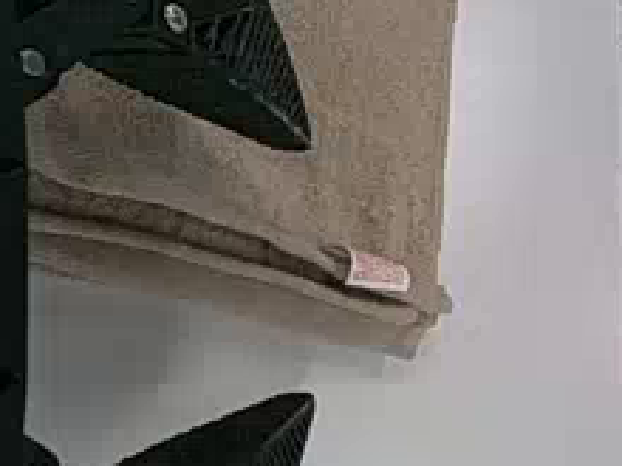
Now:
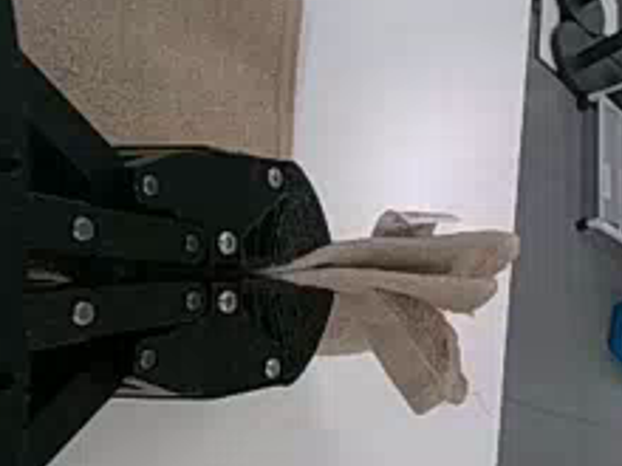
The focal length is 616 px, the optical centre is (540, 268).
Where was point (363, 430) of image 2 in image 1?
[527, 270]
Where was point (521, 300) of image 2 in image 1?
hidden
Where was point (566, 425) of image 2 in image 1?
hidden
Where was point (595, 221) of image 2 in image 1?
hidden
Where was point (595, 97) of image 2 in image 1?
hidden
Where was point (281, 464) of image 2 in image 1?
[465, 293]
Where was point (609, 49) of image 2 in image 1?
out of view
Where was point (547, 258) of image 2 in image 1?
hidden
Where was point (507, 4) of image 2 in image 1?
out of view
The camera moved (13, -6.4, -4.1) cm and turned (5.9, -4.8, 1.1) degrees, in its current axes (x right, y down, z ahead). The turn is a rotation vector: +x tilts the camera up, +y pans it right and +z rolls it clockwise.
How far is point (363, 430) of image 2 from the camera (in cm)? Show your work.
Match in image 1: (527, 270)
Lens distortion: small
Without the rotation = (527, 270) rotated by (-5.9, 4.8, -1.1) degrees = (579, 334)
Shift in x = 579 - 363 = 216 px
Pixels from centre = 579 - 540 = 39 px
Depth = (focal length * move right - pixels from centre * move ahead) / shift = (616 * 13 - 39 * (-4.1)) / 216 = (8008 - (-159.9)) / 216 = 8167.9 / 216 = 37.8 cm
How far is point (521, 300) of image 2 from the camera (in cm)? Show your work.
Match in image 1: hidden, so can't triangulate
Estimated depth ≈ 181.9 cm
